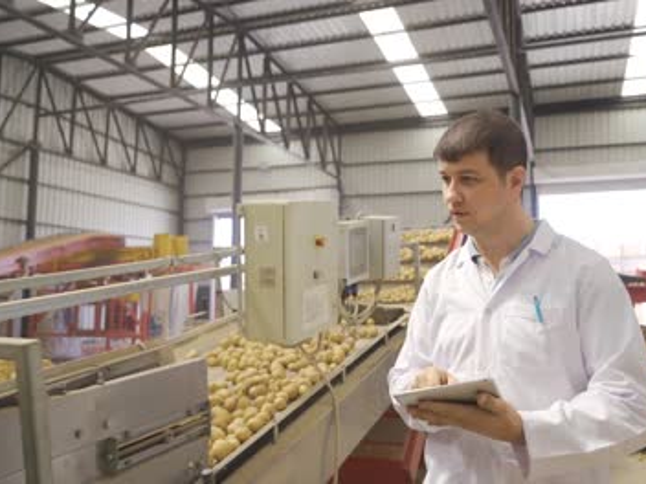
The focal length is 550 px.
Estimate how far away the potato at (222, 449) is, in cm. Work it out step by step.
Edges: (210, 460), (237, 441)
Actual size ≈ 10.4 cm
Size in the image = √((237 − 210)² + (460 − 441)²) = 33 px
Depth = focal length × actual size / size in the image = 550 × 10.4 / 33 = 173.3 cm
